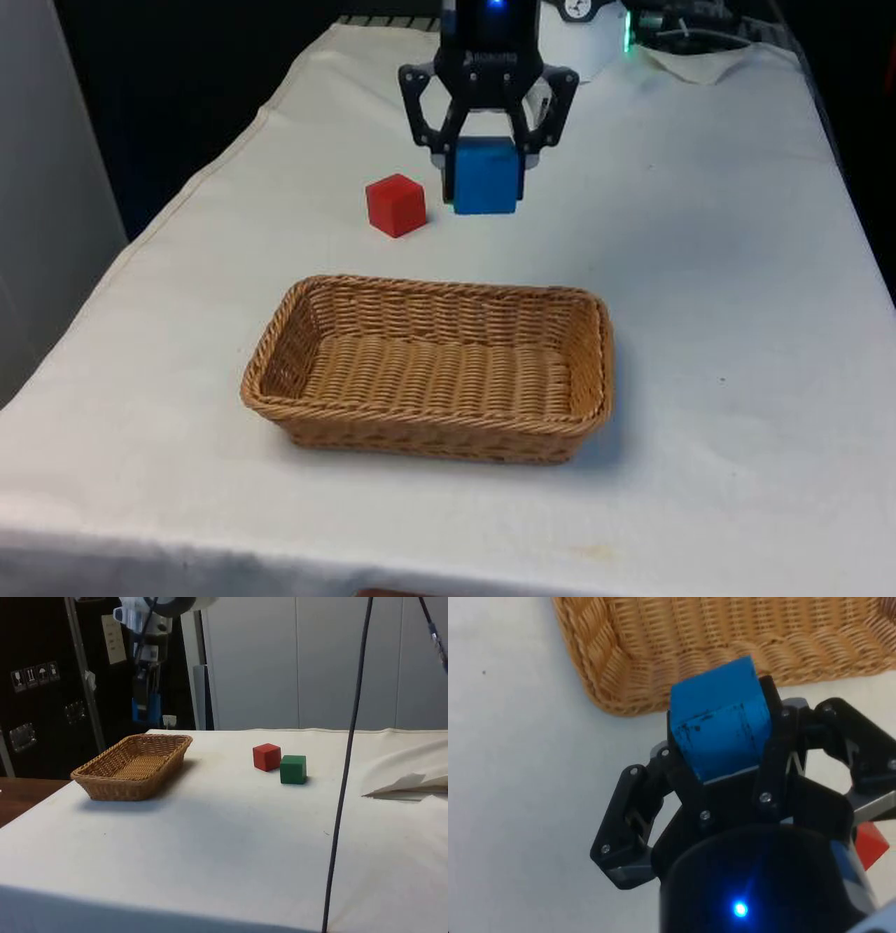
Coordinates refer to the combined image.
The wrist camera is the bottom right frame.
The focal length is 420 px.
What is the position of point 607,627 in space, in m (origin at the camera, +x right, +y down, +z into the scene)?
(-0.058, -0.129, 0.380)

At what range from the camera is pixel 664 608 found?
14.86 inches

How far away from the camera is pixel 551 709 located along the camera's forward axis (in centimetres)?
43.4

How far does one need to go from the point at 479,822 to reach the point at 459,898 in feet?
0.414

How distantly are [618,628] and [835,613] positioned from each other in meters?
0.194

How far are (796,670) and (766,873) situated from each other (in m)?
0.288

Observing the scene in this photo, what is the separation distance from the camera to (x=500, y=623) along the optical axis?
1.296 feet

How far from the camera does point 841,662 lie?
1.192 ft

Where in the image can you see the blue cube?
(721, 727)

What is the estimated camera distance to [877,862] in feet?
1.722

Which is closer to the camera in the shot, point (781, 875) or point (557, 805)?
point (781, 875)

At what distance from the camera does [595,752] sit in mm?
456

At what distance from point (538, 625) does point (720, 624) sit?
0.167 metres

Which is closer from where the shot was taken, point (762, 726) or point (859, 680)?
point (762, 726)

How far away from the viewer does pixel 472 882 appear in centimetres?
53.8

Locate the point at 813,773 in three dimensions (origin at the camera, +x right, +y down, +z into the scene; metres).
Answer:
(0.153, 0.001, 0.467)

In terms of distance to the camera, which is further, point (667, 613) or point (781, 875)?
point (667, 613)

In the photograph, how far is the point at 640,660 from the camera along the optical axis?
1.314 ft
